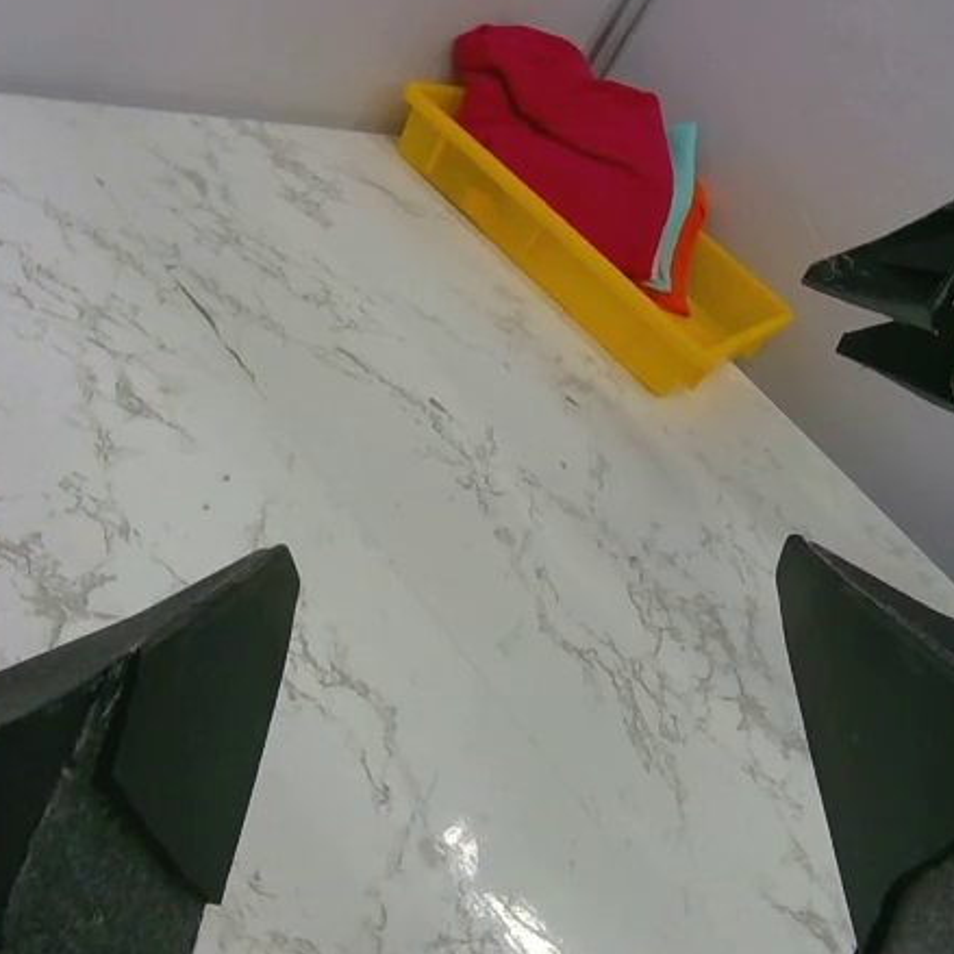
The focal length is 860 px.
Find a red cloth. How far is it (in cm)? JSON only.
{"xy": [583, 137], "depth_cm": 79.6}
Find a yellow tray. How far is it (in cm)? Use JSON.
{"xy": [666, 348], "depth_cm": 69.2}
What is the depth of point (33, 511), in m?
0.356
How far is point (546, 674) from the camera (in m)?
0.443
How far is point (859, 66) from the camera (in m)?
0.795
